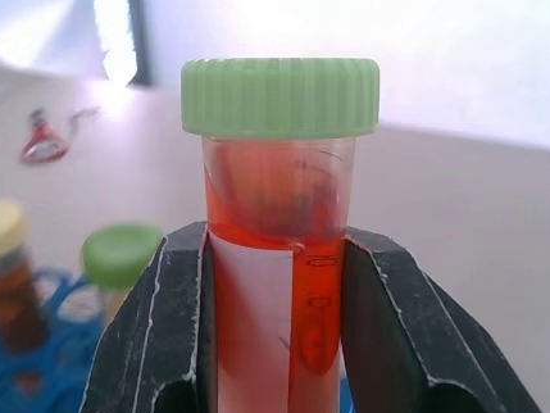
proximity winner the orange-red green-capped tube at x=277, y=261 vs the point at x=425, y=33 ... the orange-red green-capped tube at x=277, y=261
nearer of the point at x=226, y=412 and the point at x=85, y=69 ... the point at x=226, y=412
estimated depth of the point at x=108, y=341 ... 6.2 centimeters
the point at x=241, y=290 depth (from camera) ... 8.3 centimeters
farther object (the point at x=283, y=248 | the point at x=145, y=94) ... the point at x=145, y=94
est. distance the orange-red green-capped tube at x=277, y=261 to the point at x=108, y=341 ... 2.9 centimeters
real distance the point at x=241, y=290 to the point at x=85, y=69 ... 105.9 centimeters
